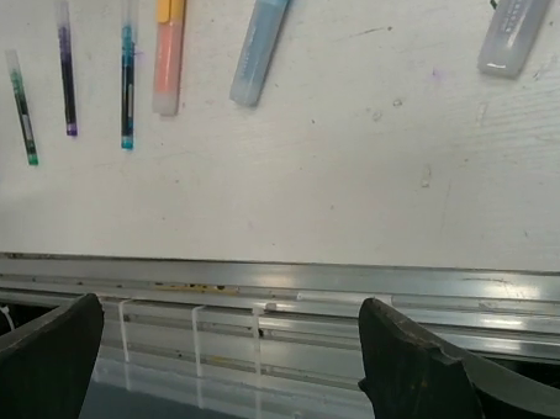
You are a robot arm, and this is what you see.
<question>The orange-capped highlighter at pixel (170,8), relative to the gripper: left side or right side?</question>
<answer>Left.</answer>
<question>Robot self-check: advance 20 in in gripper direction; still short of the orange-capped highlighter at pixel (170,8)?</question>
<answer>No.</answer>
